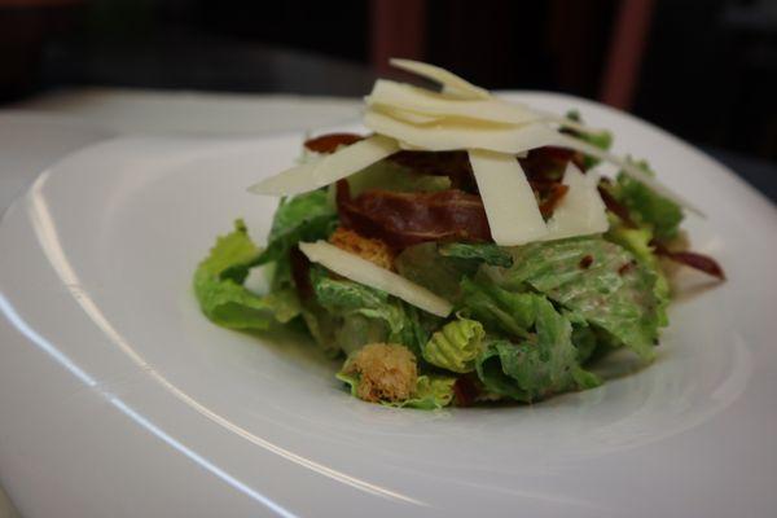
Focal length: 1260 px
The Euclidean distance from the crispy bacon strip at (413, 215) to the green lettuce leaf at (593, 286) measures 5.7cm.
The crispy bacon strip at (413, 215) lies at roughly 36.8cm from the camera.
The camera sees the leafy greens pile at a depth of 36.6cm.
The estimated distance from the golden crouton at (383, 372) to the leafy greens pile at (482, 279) is 4.2cm.
Seen from the camera, the green lettuce leaf at (593, 286) lies at a depth of 36.9cm.
The segment joining the point at (395, 284) and the point at (549, 371) has a length of 5.0cm.
